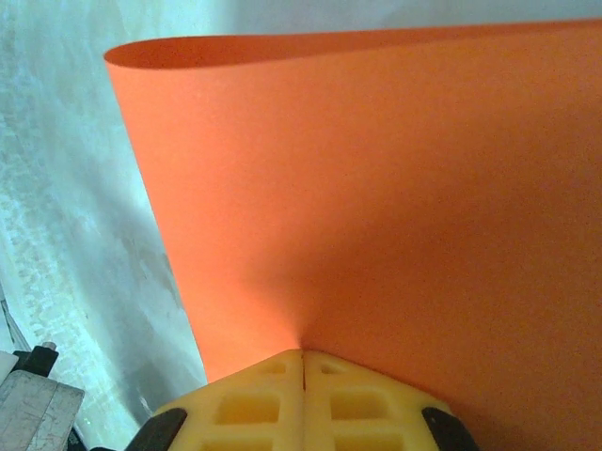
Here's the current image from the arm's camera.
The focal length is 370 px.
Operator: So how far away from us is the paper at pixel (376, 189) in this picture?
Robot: 0.063 m
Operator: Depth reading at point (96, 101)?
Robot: 0.143 m
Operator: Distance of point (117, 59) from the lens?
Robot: 0.092 m
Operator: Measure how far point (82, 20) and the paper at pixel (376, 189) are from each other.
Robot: 0.136 m
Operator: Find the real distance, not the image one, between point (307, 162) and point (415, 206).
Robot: 0.021 m
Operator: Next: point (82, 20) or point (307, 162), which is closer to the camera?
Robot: Point (307, 162)
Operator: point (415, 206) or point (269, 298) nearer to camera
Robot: Point (415, 206)
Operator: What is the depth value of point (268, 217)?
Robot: 0.079 m
